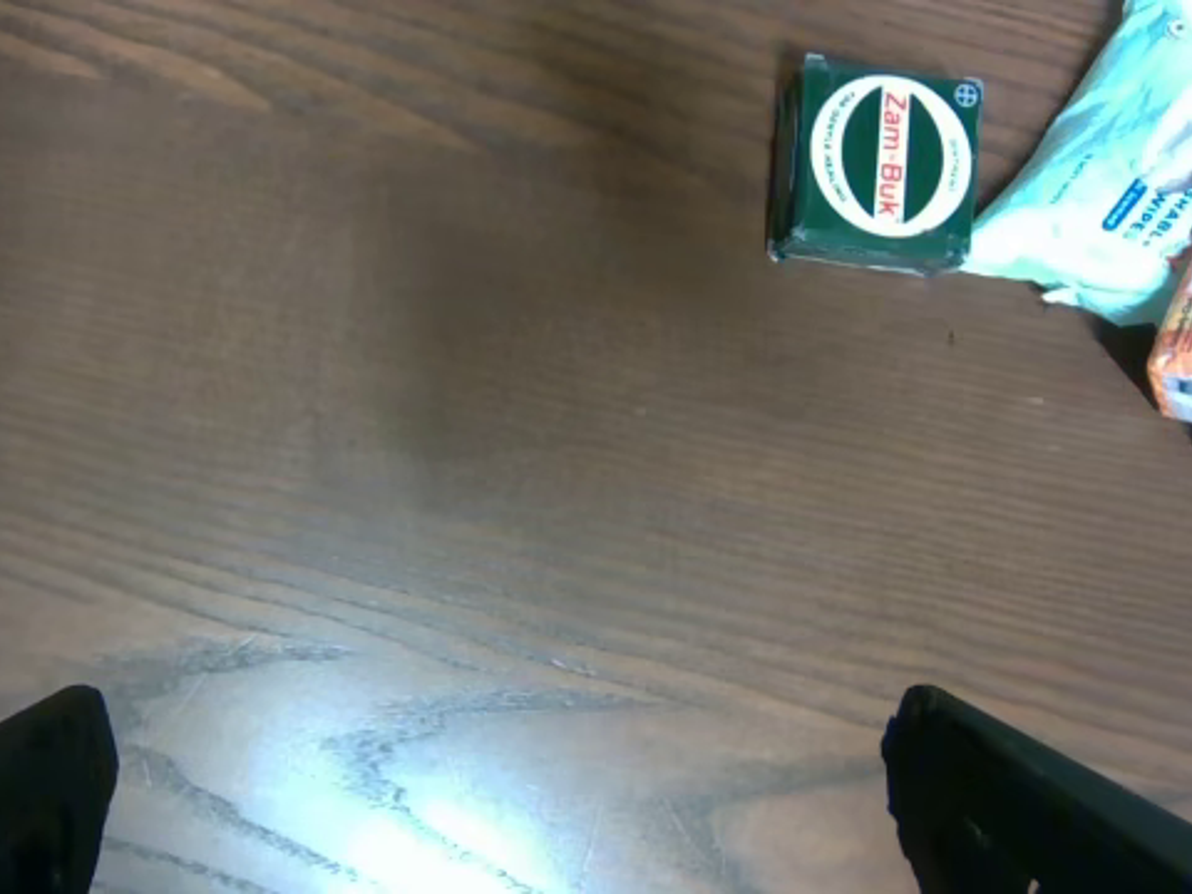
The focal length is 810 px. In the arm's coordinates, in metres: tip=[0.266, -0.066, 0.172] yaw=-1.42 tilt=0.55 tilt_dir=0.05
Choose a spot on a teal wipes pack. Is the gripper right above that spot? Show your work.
Teal wipes pack: at (1168, 120)
Going straight down, the gripper lands at: (457, 594)
Gap right in the picture ≈ 0.231 m
Gap up in the picture ≈ 0.158 m
Picture right, in the arm's axes = (cos(yaw), sin(yaw)) = (cos(-1.42), sin(-1.42)) = (0.150, -0.989)
Picture up, in the arm's axes = (-sin(yaw), cos(yaw)) = (0.989, 0.150)
Move = gap right * picture right + gap up * picture up = 0.231 * (0.150, -0.989) + 0.158 * (0.989, 0.150) = (0.191, -0.205) m
Target = tip + move = (0.266, -0.066) + (0.191, -0.205) = (0.457, -0.271) m
Distance to move = sqrt(0.191^2 + (-0.205)^2) = 0.280 m
Lined up (within 0.02 m)? 0.280 >= 0.02, so no
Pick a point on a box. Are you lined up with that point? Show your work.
Box: at (875, 132)
Going straight down, the gripper lands at: (457, 594)
Gap right in the picture ≈ 0.134 m
Gap up in the picture ≈ 0.153 m
Picture right, in the arm's axes = (cos(yaw), sin(yaw)) = (cos(-1.42), sin(-1.42)) = (0.150, -0.989)
Picture up, in the arm's axes = (-sin(yaw), cos(yaw)) = (0.989, 0.150)
Move = gap right * picture right + gap up * picture up = 0.134 * (0.150, -0.989) + 0.153 * (0.989, 0.150) = (0.171, -0.110) m
Target = tip + move = (0.266, -0.066) + (0.171, -0.110) = (0.437, -0.176) m
Distance to move = sqrt(0.171^2 + (-0.110)^2) = 0.203 m
Lined up (within 0.02 m)? 0.203 >= 0.02, so no
